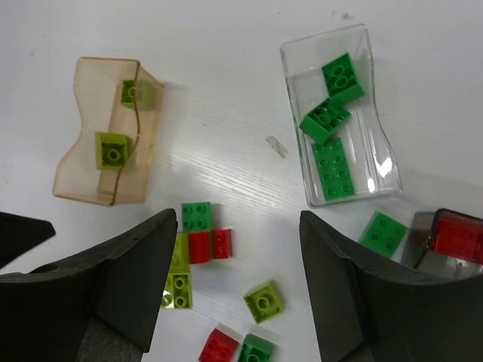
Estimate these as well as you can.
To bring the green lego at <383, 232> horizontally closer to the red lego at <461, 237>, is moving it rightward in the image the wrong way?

no

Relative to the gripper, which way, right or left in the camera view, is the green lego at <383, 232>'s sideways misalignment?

right

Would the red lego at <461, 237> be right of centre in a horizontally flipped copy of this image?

no

